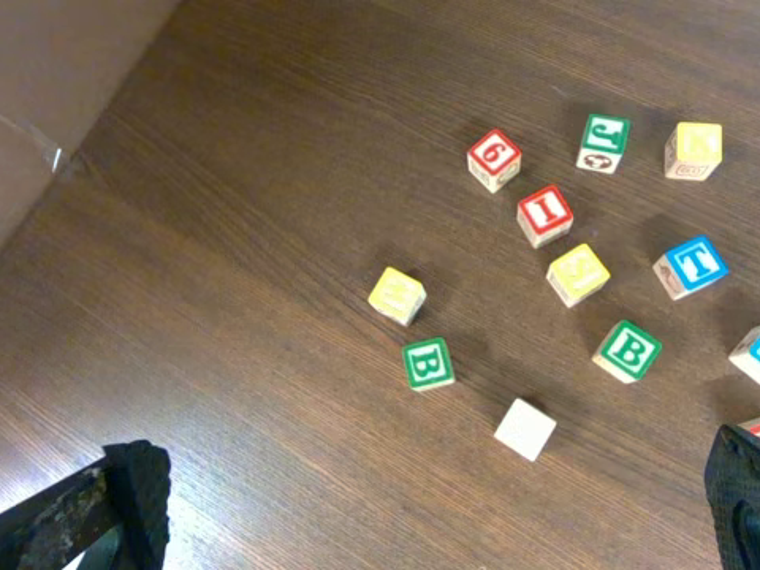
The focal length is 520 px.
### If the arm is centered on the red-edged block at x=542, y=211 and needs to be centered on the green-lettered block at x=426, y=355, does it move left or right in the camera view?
Left.

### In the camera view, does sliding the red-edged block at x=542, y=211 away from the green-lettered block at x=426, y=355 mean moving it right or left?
Right.

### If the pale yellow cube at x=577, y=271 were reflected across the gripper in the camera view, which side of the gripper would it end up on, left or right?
Left.

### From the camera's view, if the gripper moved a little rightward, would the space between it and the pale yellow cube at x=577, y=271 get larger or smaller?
Smaller.

